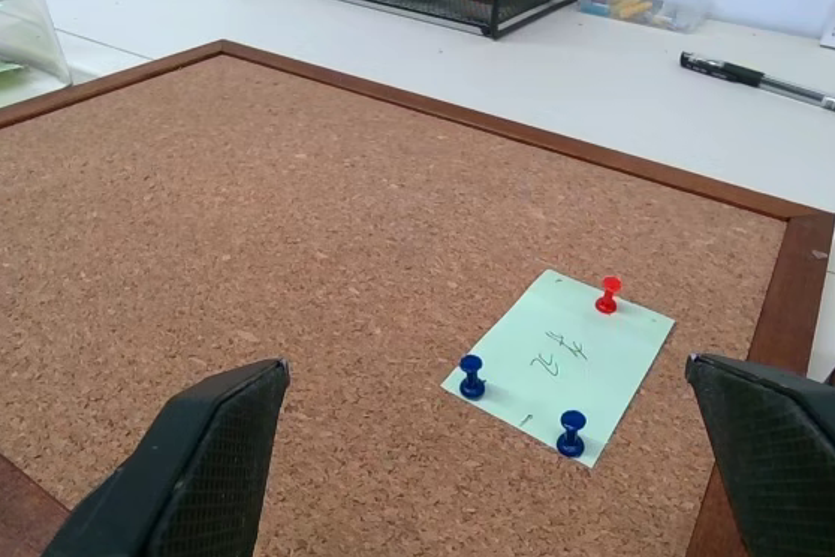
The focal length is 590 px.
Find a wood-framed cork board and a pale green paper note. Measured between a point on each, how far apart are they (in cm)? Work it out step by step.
Wood-framed cork board: pixel (189, 214), depth ≈ 24.1 cm
Pale green paper note: pixel (558, 357), depth ≈ 18.9 cm
Gap across the image ≈ 15.0 cm
Depth gap = 24.1 - 18.9 = 5.2 cm
Total distance = √(gap across the image² + depth gap²) = √(15.0² + 5.2²) = 15.9 cm
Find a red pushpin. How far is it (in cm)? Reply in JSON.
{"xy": [611, 285], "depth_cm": 20.1}
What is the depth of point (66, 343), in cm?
18.4
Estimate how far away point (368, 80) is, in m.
0.372
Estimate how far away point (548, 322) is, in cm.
20.1
